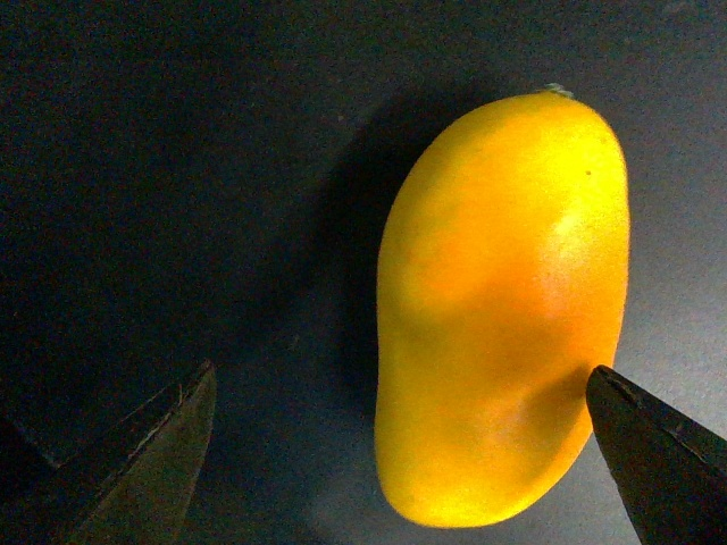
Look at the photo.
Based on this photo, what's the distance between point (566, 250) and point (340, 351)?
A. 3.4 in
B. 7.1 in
A
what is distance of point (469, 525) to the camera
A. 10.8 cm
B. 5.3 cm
A
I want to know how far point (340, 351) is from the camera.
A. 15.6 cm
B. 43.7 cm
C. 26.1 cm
A
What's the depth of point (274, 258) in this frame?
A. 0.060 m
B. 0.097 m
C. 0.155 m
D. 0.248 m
C
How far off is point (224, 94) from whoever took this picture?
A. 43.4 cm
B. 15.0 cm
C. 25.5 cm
B
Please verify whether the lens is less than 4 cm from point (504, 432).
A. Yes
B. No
B
